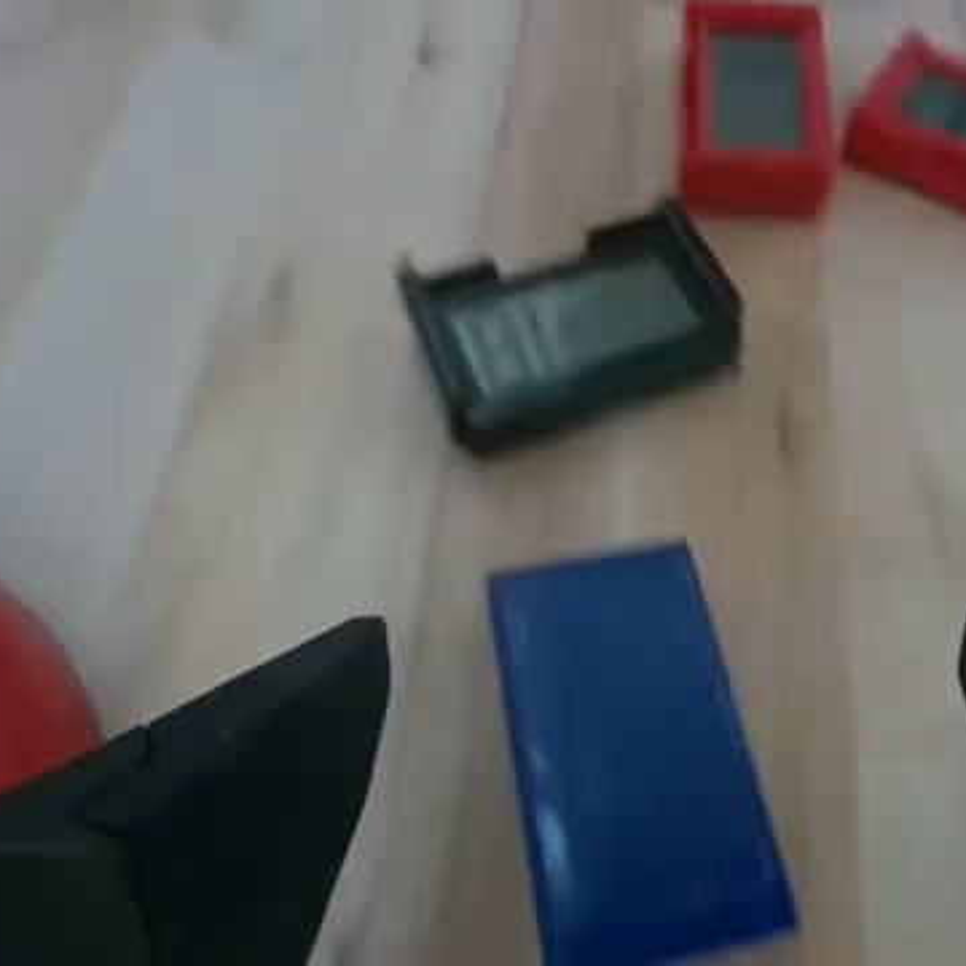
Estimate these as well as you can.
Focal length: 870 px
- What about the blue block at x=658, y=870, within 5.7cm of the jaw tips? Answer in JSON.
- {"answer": true}
